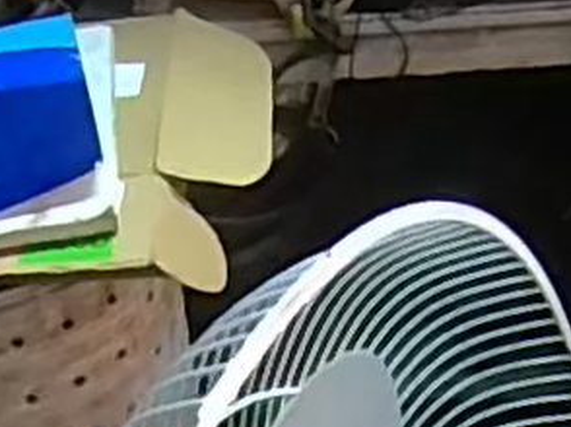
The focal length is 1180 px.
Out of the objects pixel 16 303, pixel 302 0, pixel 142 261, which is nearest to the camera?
pixel 142 261

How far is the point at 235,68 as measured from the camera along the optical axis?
76.4 centimetres

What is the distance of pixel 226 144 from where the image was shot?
70.5 centimetres

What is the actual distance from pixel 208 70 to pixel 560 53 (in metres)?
0.285

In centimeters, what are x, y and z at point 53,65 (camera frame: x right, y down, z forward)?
(-14.9, -9.5, 74.6)

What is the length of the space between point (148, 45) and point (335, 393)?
517 millimetres

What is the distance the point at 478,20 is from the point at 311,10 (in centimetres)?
12.6

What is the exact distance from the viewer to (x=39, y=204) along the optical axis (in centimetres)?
63.8

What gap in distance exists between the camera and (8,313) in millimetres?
718

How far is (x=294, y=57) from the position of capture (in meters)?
0.873

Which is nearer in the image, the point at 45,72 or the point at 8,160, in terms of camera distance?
the point at 8,160

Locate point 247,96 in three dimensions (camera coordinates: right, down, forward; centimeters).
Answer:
(-2.4, -7.5, 74.7)

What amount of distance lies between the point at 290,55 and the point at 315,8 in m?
0.044

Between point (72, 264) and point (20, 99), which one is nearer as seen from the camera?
point (72, 264)

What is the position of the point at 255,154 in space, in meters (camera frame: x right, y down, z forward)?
(-0.018, -0.036, 0.712)

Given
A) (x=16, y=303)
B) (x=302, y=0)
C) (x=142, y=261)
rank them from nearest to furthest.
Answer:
(x=142, y=261) < (x=16, y=303) < (x=302, y=0)

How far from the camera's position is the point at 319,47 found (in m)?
0.868

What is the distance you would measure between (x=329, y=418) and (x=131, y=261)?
32.8 cm

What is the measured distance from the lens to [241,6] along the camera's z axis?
88.2 centimetres

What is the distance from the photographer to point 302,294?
276 mm

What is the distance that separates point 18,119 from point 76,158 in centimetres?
5.8

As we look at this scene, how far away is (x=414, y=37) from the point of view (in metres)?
0.877

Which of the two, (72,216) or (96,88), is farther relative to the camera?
(96,88)
